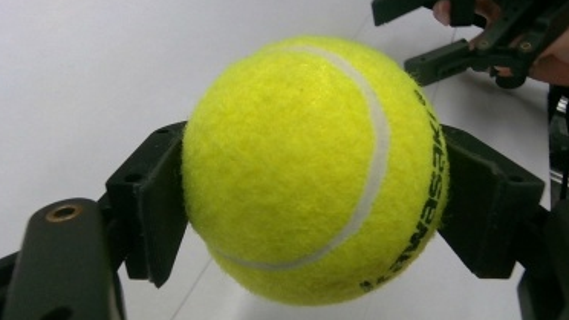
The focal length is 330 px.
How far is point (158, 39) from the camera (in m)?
0.288
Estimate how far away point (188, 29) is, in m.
0.303
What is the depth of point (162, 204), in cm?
8.1
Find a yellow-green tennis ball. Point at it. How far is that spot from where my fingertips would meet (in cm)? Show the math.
Where the fingertips would meet: at (299, 158), depth ≈ 10.8 cm
Yellow-green tennis ball: at (317, 176), depth ≈ 6.8 cm
Forward = object depth − fingertip depth = 6.8 − 10.8 = -4.0 cm
Right of the fingertips ≈ 0.2 cm
Down from the fingertips ≈ 0.5 cm
Straight-line distance = √(forward² + right² + down²) = √((-4.0)² + 0.2² + 0.5²) = 4.0 cm
